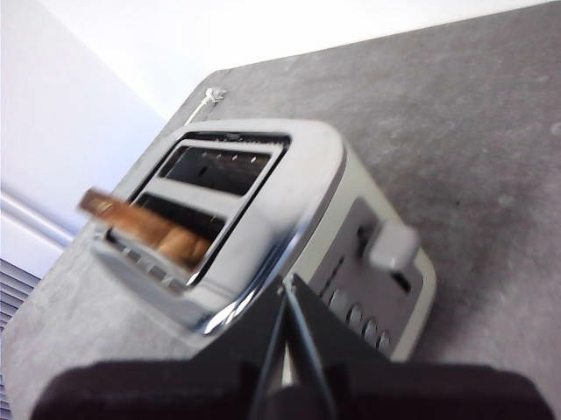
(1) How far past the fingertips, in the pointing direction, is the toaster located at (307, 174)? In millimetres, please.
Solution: 111 mm
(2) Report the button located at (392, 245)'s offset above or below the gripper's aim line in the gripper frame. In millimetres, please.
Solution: down 27 mm
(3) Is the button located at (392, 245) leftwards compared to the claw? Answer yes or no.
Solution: no
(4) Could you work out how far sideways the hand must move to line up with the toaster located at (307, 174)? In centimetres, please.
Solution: right 1.0 cm
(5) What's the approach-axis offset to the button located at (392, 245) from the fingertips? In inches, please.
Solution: 3.7 in
